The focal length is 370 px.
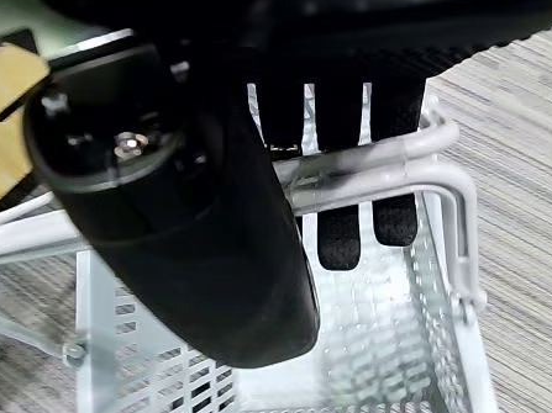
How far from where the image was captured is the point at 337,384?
413 mm

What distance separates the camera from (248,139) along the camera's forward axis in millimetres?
64

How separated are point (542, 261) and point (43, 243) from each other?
2.481 feet

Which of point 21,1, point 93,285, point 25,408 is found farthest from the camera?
point 25,408

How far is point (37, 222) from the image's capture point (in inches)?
5.82

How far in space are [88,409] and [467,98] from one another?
2.915 feet

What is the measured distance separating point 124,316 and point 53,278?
18.21 inches

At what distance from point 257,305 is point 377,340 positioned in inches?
16.07

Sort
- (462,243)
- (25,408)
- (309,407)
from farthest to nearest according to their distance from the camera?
(25,408) > (309,407) > (462,243)

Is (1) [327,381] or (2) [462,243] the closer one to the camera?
(2) [462,243]

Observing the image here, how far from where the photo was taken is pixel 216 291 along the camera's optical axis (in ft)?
0.230

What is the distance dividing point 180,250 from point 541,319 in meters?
0.725

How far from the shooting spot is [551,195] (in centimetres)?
70.3

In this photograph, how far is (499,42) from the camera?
0.194 ft

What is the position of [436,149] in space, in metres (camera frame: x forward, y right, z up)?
(0.090, 0.041, 0.014)

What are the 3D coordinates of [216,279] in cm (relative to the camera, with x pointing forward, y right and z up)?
(6.8, -1.0, -1.3)

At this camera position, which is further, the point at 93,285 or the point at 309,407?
the point at 309,407

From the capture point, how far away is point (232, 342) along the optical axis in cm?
8.3

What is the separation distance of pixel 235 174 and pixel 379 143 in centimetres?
4.5

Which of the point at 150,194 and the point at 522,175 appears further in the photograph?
the point at 522,175

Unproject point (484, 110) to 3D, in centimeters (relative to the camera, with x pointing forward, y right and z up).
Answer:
(80.5, 47.7, 22.0)

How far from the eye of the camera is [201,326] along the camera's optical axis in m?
0.077

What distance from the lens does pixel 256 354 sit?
91 mm
